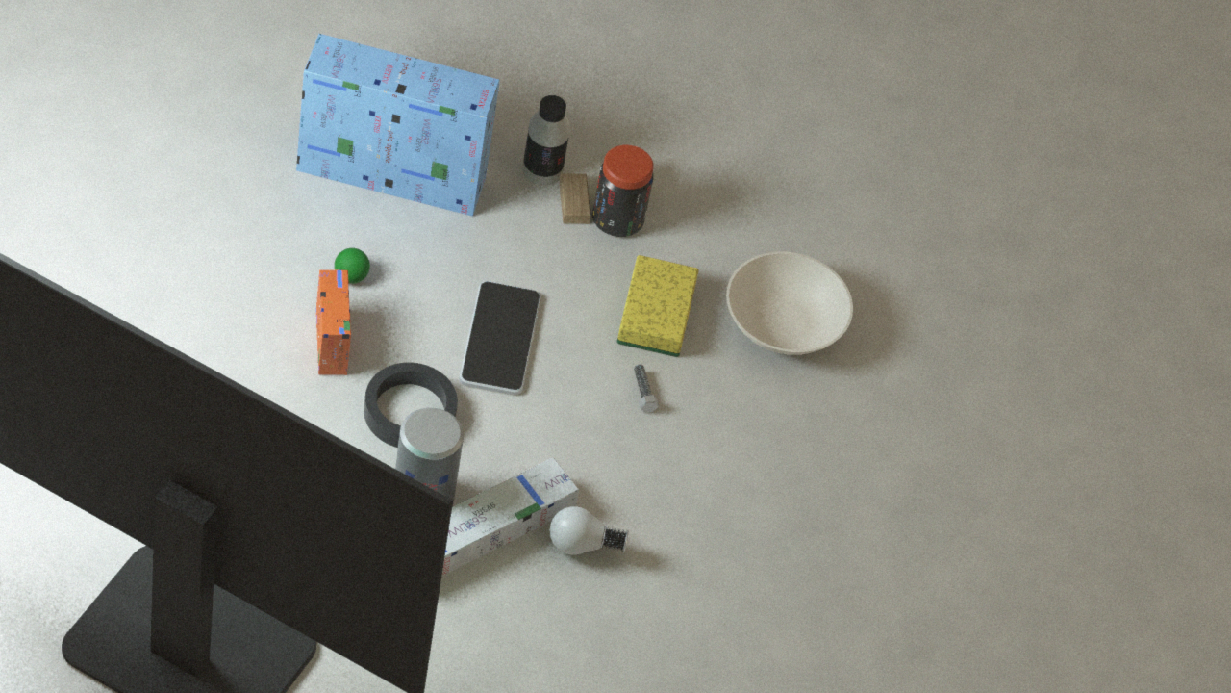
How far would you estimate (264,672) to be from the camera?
3371mm

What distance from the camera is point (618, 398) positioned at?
11.986ft

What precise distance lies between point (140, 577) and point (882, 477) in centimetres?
81.2

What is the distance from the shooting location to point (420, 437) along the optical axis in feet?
11.27

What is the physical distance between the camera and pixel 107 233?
3705 millimetres

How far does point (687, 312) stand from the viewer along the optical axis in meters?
3.70

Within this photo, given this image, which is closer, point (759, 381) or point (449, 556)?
point (449, 556)

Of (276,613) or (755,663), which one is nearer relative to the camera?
(276,613)

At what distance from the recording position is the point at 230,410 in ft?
9.96

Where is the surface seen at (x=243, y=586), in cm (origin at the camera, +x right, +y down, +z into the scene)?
(-36.2, 23.4, 324.0)

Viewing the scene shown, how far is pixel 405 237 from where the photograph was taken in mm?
3756

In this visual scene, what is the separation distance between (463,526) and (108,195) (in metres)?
0.60

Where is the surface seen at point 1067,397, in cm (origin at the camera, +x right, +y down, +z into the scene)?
(50.6, 5.8, 373.4)

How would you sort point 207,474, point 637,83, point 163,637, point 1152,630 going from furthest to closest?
1. point 637,83
2. point 1152,630
3. point 163,637
4. point 207,474

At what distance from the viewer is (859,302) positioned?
3.78 m

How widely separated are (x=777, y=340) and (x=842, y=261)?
0.15 metres

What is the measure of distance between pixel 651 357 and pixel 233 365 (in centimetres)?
46.2
